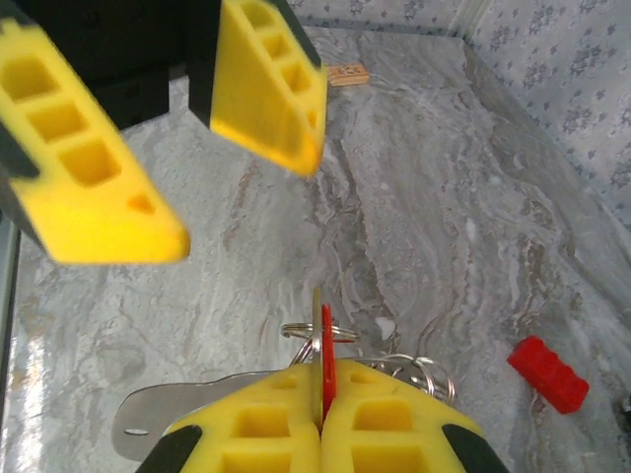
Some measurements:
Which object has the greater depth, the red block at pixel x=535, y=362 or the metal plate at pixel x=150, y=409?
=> I'd go with the red block.
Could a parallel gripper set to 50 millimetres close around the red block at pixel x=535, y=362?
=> Yes.
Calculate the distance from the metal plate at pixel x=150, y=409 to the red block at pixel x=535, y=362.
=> Somewhere around 327 millimetres.
